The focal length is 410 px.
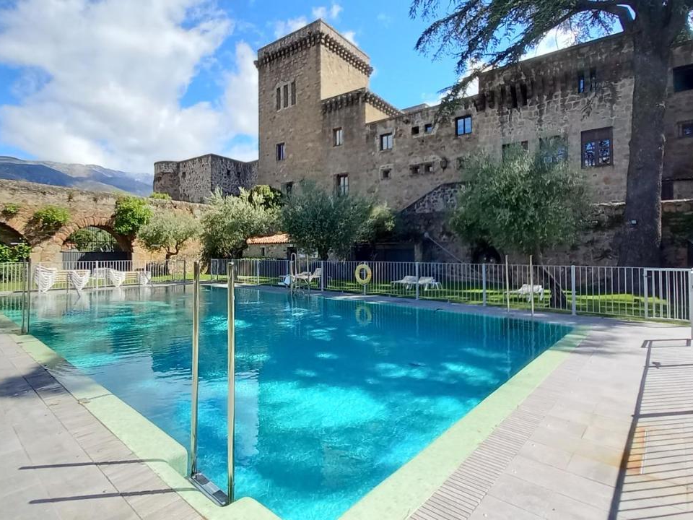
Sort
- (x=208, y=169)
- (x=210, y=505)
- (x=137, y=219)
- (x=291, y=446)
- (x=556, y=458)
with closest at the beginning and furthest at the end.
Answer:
(x=210, y=505), (x=556, y=458), (x=291, y=446), (x=137, y=219), (x=208, y=169)

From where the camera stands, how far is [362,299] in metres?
13.1

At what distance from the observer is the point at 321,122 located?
27.7m

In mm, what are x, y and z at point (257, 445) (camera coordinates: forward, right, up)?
(3920, -875, -1800)

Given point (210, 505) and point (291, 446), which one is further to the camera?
point (291, 446)

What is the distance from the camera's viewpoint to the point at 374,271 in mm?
16042

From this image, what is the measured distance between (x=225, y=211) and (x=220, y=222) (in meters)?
0.62

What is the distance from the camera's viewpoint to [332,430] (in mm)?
4228

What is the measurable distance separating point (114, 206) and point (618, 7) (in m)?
23.2

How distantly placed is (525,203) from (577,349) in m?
5.60

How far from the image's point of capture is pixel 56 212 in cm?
1919

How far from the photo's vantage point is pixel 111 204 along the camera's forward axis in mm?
21371

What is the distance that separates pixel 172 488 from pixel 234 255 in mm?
20540

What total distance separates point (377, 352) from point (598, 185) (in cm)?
1667

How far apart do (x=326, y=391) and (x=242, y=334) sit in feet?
13.0

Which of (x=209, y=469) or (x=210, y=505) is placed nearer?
(x=210, y=505)

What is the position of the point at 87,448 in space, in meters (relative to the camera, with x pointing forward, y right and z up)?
(3.01, -1.98, -1.44)

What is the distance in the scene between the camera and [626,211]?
1268 centimetres

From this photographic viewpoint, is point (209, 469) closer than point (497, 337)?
Yes

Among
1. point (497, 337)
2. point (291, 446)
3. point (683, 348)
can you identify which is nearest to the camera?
point (291, 446)

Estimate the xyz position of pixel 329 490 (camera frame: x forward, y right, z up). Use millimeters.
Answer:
(3181, -140, -1803)

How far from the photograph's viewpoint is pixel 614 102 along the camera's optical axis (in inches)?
730

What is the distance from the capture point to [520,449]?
3126 millimetres
